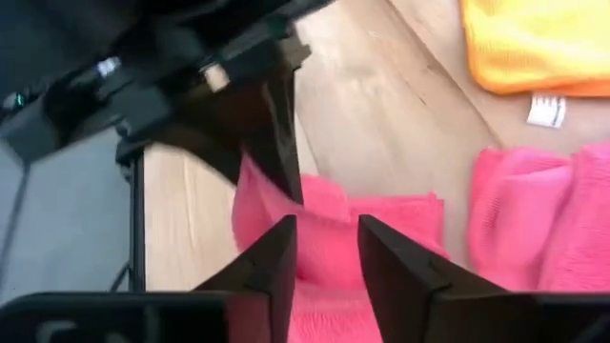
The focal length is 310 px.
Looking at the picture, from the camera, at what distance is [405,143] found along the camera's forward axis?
0.857 ft

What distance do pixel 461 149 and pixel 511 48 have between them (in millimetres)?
86

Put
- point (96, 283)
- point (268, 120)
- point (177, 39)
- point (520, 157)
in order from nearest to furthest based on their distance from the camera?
point (177, 39) → point (268, 120) → point (520, 157) → point (96, 283)

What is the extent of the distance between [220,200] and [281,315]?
25.0 centimetres

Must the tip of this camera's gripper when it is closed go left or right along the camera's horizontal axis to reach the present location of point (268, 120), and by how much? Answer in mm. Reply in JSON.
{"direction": "left", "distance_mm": 25}

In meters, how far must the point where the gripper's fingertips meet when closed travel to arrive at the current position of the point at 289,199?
0.043

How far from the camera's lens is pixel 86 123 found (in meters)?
0.130

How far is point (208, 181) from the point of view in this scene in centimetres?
32.6

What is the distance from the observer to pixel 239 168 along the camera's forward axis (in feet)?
0.469

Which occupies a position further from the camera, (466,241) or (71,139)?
(466,241)

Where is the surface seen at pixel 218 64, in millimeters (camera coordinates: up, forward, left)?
(40, 114, 31)

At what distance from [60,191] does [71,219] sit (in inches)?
10.79

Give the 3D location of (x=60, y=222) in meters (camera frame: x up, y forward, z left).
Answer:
(-0.269, 1.669, 1.325)

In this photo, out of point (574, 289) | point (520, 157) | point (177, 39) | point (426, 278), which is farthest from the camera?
point (520, 157)

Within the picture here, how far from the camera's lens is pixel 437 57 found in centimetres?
28.6

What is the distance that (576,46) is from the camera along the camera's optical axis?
226 millimetres

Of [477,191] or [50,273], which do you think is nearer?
[477,191]

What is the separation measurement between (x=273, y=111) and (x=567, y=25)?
0.261 meters

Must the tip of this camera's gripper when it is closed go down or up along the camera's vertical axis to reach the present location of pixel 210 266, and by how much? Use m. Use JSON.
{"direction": "down", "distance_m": 0.066}

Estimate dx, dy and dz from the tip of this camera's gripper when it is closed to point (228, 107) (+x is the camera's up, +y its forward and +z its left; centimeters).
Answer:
(4.4, 1.2, 4.0)

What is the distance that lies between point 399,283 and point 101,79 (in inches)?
4.85

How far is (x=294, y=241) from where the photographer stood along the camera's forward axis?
0.280 feet

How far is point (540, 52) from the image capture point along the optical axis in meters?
0.226

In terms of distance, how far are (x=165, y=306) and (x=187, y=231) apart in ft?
0.967

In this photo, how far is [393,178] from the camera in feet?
0.827

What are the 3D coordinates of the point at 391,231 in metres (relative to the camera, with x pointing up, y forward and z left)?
(-0.017, 0.091, -0.026)

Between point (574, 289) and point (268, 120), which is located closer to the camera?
point (268, 120)
